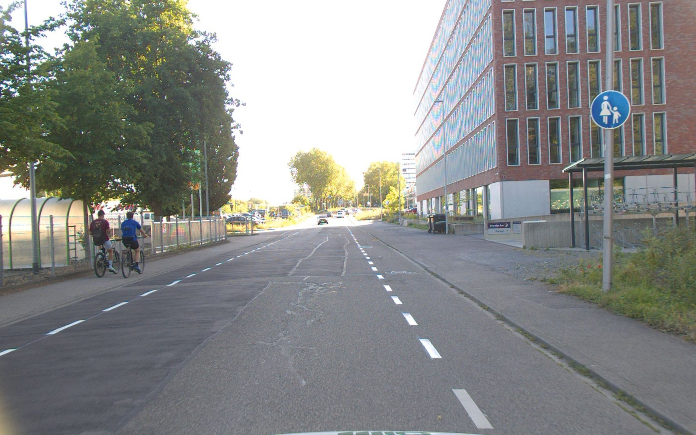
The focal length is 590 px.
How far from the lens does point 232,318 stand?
8644 mm

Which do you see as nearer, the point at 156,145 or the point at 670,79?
the point at 156,145

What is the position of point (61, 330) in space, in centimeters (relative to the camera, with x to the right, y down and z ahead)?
(-428, 163, 856)

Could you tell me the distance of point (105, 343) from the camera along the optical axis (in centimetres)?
725

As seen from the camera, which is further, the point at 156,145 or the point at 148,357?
the point at 156,145

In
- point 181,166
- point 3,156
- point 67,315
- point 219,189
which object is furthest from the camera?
point 219,189

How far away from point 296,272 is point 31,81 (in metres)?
7.92

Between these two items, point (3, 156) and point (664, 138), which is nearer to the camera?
point (3, 156)

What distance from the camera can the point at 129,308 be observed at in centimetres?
1042

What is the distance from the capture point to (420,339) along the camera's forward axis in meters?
7.16

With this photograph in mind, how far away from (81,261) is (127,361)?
576 inches

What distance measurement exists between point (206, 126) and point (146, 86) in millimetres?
3586

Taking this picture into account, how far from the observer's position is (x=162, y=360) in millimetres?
6187

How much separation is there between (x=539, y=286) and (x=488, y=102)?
102ft

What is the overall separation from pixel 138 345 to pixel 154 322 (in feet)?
6.01

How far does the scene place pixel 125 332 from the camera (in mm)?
7955

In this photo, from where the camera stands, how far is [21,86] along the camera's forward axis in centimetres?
1455

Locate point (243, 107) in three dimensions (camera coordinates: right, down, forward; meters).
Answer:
(-5.52, -5.12, 29.38)

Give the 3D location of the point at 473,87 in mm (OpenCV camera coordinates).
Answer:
(9436, -9423, 45907)

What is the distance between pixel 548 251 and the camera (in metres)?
21.0

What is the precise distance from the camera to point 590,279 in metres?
11.9

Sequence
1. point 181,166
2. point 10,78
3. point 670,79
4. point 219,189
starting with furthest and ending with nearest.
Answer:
point 219,189 → point 670,79 → point 181,166 → point 10,78

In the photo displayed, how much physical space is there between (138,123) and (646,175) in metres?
31.1
